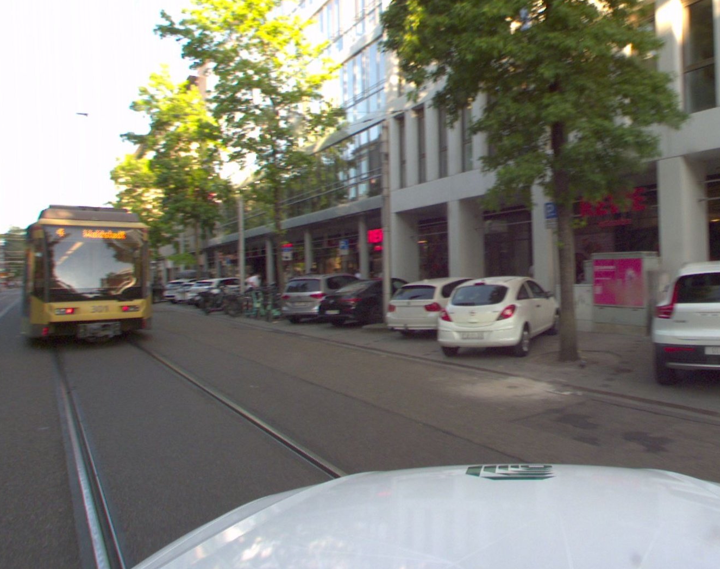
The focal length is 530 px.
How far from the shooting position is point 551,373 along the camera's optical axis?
791 centimetres

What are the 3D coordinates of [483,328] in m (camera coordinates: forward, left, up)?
(9.40, -2.28, -0.81)

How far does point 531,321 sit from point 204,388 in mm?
5624

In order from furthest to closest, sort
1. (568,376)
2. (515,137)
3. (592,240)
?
(592,240)
(515,137)
(568,376)

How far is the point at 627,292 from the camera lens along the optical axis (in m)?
10.4

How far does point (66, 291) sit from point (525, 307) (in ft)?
33.4

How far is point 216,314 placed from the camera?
88.1 ft

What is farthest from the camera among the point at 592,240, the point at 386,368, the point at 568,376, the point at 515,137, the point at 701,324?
the point at 592,240

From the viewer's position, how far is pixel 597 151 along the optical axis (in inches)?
292

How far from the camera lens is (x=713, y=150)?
9224mm

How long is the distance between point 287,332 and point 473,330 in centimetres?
844

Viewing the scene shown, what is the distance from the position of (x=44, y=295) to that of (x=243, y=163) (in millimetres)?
8406

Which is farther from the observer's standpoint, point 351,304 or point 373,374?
point 351,304

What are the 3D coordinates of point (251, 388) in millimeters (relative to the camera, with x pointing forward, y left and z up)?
(7919, 1358, -1398)

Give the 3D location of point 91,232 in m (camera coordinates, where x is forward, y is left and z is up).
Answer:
(14.41, 5.93, 1.23)

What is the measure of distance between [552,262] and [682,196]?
13.8ft

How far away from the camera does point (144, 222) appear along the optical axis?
49.6 ft

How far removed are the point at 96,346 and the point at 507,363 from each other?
1001 centimetres

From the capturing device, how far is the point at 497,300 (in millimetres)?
9512

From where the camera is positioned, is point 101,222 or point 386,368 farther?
point 101,222

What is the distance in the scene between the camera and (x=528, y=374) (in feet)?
25.9

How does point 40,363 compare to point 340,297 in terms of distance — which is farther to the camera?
point 340,297

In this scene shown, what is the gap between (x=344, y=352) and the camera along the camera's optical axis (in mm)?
11347
